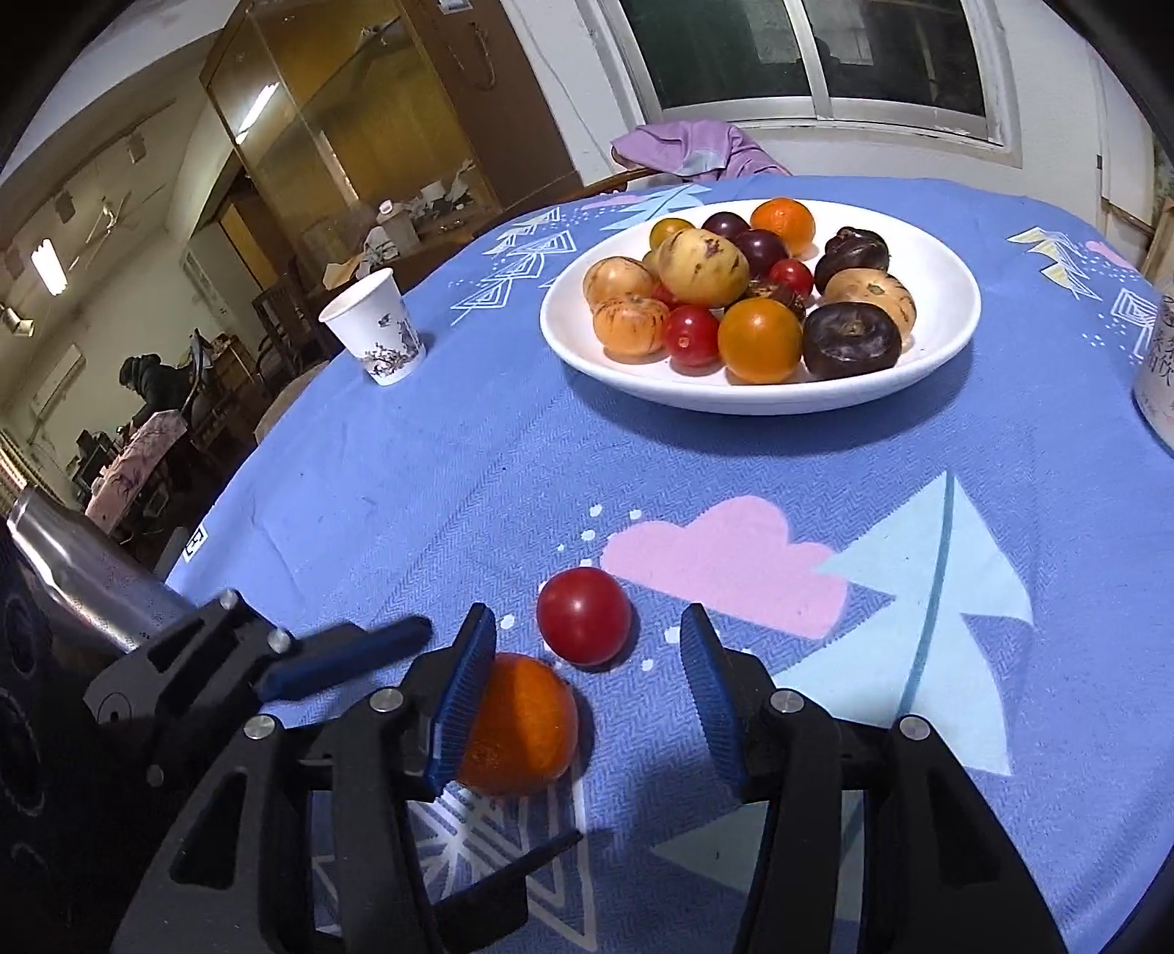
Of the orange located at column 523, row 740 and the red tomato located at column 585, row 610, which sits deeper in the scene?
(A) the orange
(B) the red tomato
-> (B)
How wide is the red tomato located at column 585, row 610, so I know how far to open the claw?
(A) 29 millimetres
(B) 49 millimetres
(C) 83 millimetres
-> (A)
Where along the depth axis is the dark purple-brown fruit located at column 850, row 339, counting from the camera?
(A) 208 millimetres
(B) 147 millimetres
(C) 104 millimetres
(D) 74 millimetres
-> (B)
